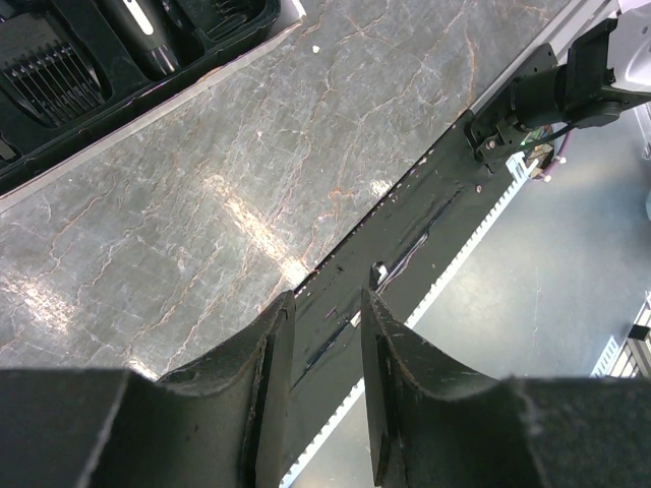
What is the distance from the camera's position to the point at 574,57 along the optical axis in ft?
1.343

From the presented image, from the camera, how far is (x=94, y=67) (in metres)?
0.238

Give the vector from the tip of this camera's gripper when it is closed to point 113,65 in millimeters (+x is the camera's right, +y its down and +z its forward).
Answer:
(-130, -127, 88)

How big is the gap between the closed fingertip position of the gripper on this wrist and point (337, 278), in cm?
23.5

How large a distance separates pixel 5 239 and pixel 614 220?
779mm

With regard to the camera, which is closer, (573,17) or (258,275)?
(258,275)

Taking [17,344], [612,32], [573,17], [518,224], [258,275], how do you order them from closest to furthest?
1. [17,344]
2. [258,275]
3. [612,32]
4. [518,224]
5. [573,17]

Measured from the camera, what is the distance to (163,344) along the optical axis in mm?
308

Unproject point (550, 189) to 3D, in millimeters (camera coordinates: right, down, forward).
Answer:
(305, -78, 550)

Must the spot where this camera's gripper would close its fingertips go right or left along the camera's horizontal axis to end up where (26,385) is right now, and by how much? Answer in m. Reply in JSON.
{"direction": "left", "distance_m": 0.024}

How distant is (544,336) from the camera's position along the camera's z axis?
55.9cm

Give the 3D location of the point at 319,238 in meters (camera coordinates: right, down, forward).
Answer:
(-0.011, -0.007, 0.373)

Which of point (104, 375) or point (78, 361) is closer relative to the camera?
point (104, 375)

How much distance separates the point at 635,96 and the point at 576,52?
0.238 feet

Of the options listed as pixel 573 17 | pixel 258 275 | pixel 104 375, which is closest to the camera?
pixel 104 375

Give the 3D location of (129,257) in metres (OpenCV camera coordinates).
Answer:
(-0.149, 0.009, 0.294)

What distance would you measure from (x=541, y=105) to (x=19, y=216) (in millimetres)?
505

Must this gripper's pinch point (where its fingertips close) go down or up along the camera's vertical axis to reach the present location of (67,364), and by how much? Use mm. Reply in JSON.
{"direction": "down", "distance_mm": 65}

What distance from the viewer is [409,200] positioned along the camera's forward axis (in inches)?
16.69

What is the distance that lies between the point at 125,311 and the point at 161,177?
0.341 ft

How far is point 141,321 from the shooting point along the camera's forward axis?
0.300m

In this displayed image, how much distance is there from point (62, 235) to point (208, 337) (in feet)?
0.424

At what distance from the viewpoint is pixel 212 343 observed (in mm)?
327

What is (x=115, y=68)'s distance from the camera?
238 millimetres

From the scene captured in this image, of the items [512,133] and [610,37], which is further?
[512,133]

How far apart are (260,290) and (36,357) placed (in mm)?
165

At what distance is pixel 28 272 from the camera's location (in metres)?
0.263
